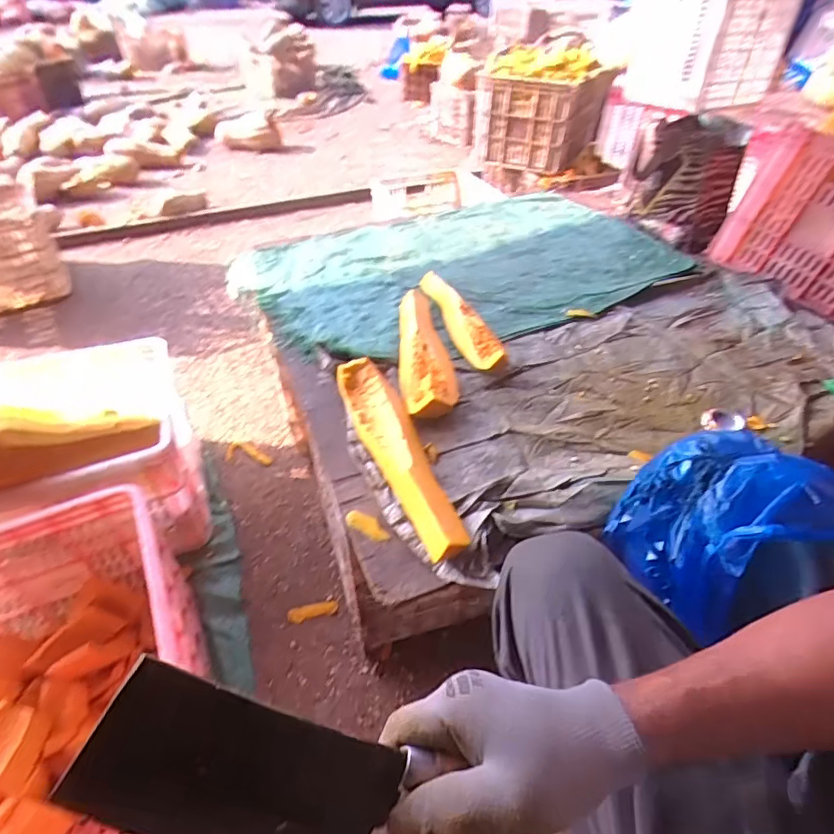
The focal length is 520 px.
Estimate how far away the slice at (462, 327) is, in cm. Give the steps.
Edge pixels: (423, 276), (497, 367)
True span ≈ 21.0 cm
Span in pixels = √((497 - 423)² + (367 - 276)²) = 117 px
Distance from the camera = focal length × true span / span in pixels = 520 × 21.0 / 117 = 93.3 cm
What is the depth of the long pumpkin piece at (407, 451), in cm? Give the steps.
Edge pixels: (348, 362), (453, 553)
True span ≈ 29.8 cm
Span in pixels = √((453 - 348)² + (553 - 362)²) = 218 px
Distance from the camera = focal length × true span / span in pixels = 520 × 29.8 / 218 = 71.1 cm
